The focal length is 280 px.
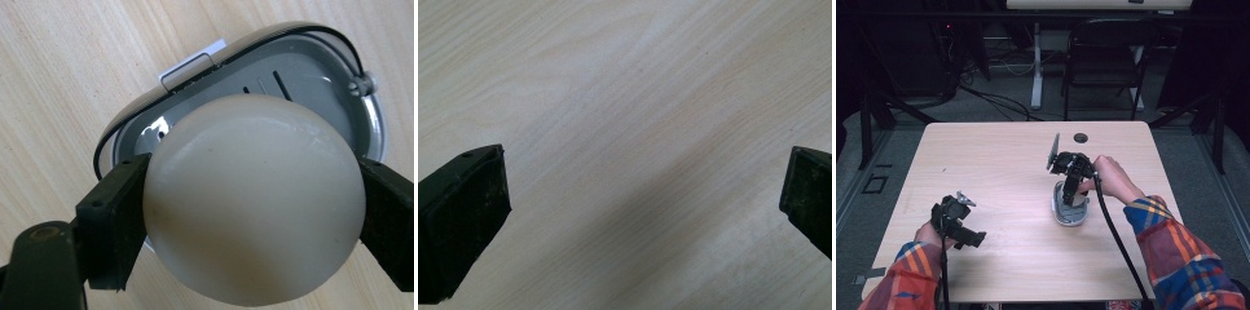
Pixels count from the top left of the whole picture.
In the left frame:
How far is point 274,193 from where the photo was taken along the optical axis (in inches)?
2.94

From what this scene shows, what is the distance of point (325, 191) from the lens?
75mm

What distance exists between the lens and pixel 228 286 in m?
0.084

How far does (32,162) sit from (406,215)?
20.6 cm

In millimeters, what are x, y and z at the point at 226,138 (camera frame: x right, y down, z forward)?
(5, -4, 72)

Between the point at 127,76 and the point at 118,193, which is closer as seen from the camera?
the point at 118,193

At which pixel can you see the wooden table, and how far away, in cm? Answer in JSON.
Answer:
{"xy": [29, 97], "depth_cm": 18.0}

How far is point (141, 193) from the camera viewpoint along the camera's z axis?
86 mm

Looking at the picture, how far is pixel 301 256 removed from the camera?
7.9cm

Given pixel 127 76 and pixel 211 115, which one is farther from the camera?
pixel 127 76

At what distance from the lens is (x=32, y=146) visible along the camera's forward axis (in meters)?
0.188

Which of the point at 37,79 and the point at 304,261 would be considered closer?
the point at 304,261

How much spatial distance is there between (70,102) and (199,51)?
8.6 centimetres

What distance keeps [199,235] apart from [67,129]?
0.140m

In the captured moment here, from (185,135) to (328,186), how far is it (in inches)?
1.61

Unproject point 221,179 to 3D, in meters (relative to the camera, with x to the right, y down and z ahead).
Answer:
(0.004, 0.006, 0.075)

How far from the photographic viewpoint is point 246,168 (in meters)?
0.073

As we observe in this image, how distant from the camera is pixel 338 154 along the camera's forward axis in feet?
0.244

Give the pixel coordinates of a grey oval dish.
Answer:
(317, 71)
